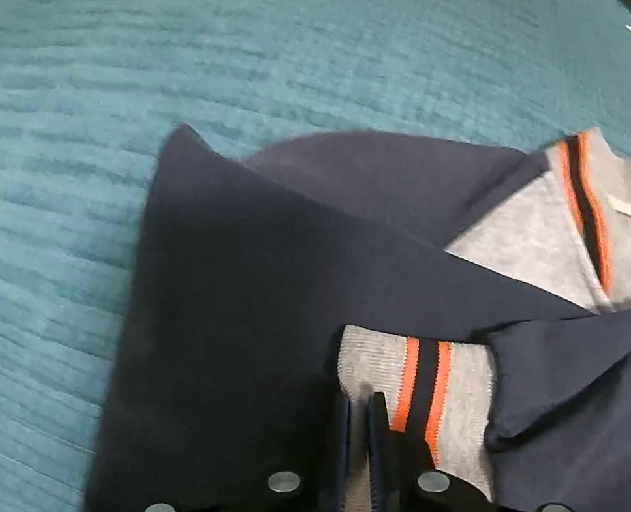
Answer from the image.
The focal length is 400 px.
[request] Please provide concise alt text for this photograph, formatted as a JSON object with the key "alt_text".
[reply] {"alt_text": "A dark garment with striped ribbed trim lies partly folded on a textured fabric surface, with gripper jaws at the lower edge."}
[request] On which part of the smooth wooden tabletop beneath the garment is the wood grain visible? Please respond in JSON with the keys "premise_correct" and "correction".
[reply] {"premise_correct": false, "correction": "The garment is not lying on a wooden tabletop; it rests on a textured fabric surface."}
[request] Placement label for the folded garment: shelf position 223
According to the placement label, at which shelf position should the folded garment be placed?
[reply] Shelf position 223
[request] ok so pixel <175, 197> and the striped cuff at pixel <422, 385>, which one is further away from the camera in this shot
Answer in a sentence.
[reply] In this photo, of pixel <175, 197> and the striped cuff at pixel <422, 385>, the more distant one is pixel <175, 197>.
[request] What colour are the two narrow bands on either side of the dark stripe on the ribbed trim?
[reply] Orange
